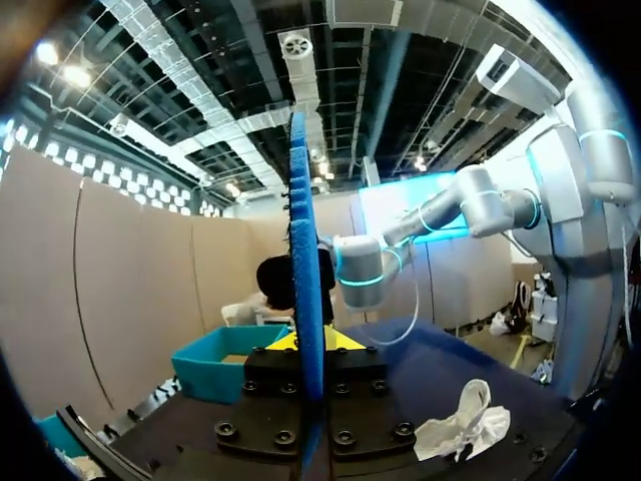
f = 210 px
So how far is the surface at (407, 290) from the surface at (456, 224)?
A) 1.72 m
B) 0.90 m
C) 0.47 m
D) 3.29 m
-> B
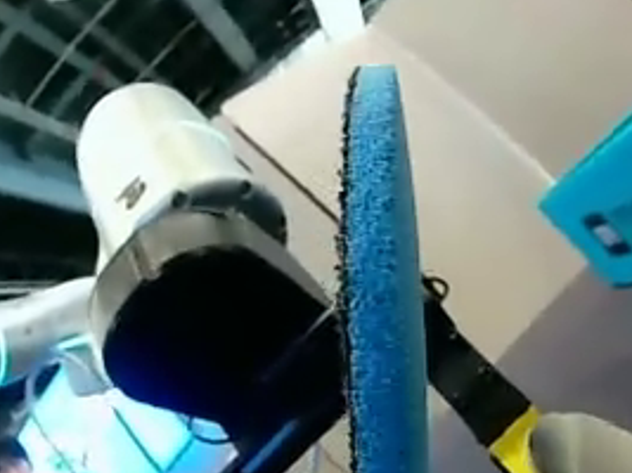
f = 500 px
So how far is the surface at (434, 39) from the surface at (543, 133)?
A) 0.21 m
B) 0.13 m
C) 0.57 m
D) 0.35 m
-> C
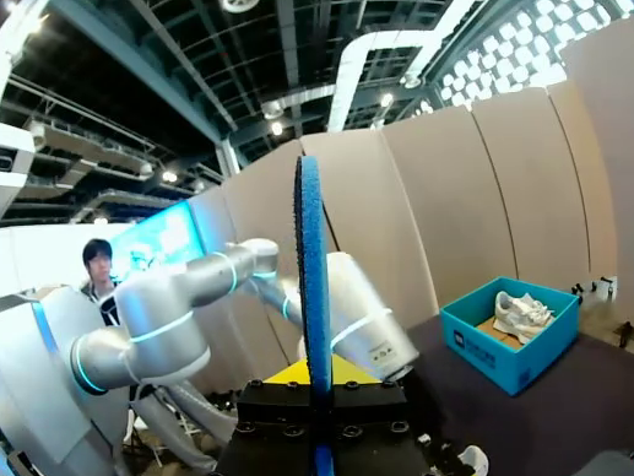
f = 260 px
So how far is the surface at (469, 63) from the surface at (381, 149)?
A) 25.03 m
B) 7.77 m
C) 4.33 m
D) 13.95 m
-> C
